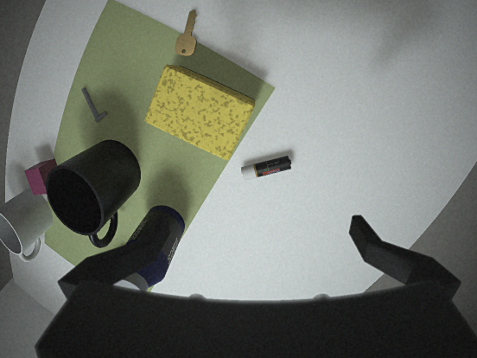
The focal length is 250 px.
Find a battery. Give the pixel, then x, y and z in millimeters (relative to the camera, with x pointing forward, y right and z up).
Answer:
(266, 167), at (249, 28, 11)

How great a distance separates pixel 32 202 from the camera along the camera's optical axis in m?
0.288

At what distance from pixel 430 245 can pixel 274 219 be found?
4.190 ft

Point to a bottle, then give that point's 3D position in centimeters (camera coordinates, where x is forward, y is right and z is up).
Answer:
[166,253], at (23.7, -7.2, -7.5)

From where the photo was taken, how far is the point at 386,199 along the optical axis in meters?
0.269

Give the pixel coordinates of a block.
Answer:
(39, 175)

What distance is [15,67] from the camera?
81.6cm

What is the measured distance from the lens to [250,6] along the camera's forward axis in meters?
0.198

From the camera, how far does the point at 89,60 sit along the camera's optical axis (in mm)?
227

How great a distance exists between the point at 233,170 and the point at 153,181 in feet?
0.308

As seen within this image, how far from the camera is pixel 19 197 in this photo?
277 mm

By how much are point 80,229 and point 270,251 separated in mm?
224

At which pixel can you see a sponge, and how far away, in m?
(199, 110), 0.203 m

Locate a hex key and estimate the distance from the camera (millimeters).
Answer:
(92, 106), 244 millimeters

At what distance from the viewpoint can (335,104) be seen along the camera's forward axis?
0.231 m

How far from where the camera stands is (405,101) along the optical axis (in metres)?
0.221

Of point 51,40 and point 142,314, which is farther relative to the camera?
point 51,40

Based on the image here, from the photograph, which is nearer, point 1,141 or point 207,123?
point 207,123

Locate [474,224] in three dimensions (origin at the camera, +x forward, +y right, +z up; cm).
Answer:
(97.9, 135.4, -30.6)

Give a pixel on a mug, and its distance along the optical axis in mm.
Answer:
[106, 179], 210 mm

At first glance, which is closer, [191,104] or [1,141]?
[191,104]

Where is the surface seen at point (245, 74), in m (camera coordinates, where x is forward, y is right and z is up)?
(0.225, 0.006, 0.100)

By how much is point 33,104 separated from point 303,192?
1.222 feet
